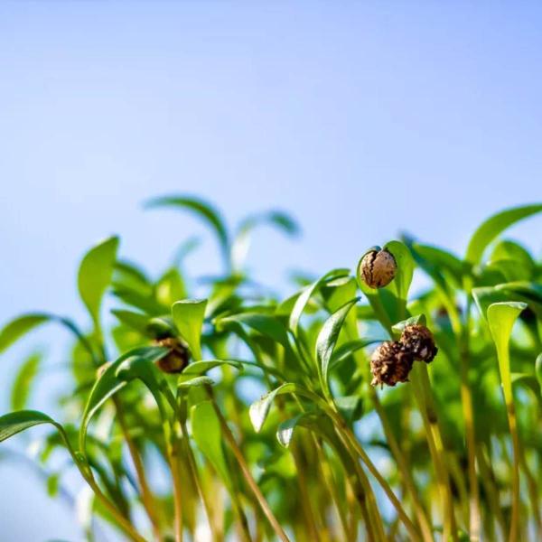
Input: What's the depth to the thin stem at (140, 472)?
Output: 5.1 in
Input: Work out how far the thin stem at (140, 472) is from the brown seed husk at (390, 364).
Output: 1.4 in
